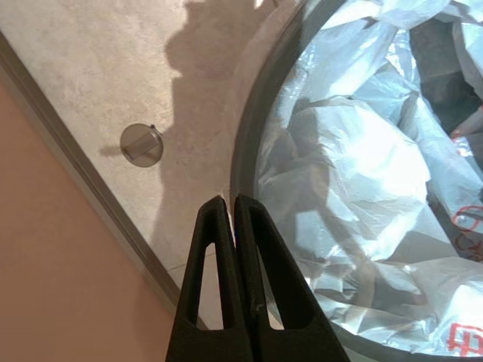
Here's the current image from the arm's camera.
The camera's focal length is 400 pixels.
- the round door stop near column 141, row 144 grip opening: 6.2 centimeters
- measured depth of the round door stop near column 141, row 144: 53.8 centimeters
